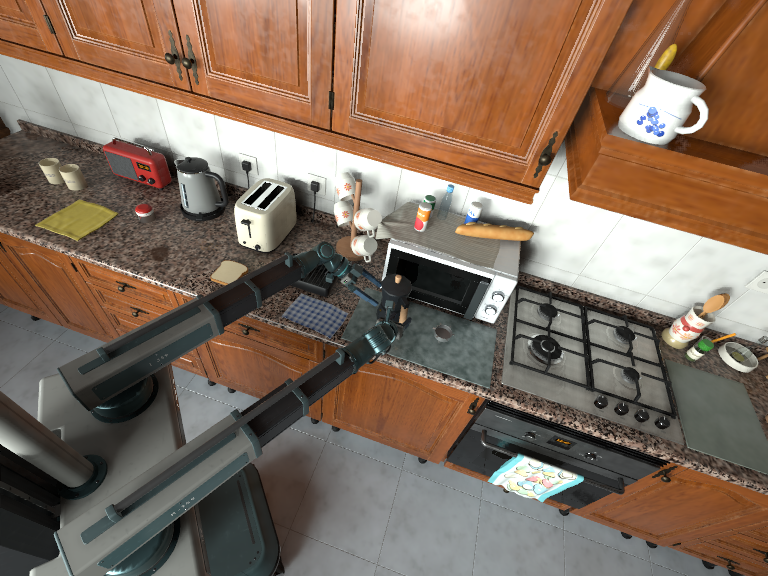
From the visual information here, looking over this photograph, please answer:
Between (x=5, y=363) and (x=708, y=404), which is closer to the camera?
(x=708, y=404)

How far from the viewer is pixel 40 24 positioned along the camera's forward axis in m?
1.100

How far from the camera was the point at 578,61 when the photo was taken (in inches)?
31.06

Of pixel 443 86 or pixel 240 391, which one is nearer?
pixel 443 86

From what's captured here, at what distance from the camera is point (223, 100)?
110.3cm

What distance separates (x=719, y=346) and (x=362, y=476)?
1658 mm

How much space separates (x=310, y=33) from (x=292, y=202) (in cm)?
74.6

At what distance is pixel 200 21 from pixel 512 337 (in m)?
1.353

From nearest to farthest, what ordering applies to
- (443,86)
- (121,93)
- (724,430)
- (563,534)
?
(443,86) < (724,430) < (121,93) < (563,534)

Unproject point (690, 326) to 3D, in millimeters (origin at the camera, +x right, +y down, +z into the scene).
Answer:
(1158, 145, 1429)

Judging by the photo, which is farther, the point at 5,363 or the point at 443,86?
the point at 5,363

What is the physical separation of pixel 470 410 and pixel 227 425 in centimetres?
84.0

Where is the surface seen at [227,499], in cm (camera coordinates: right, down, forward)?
(-61.9, 83.7, 149.7)

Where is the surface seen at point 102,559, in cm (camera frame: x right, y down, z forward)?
(-46.1, 44.5, 62.0)

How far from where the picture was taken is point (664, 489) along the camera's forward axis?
1.356 m

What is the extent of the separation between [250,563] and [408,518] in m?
0.722

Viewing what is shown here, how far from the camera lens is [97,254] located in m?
1.424

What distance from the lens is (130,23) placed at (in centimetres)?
102.1

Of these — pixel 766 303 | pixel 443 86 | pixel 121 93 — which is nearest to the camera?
pixel 443 86

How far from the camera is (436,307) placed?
1.475 m

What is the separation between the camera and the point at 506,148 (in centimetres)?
96.0

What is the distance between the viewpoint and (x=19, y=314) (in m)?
2.206

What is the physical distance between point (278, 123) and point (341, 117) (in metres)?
0.203
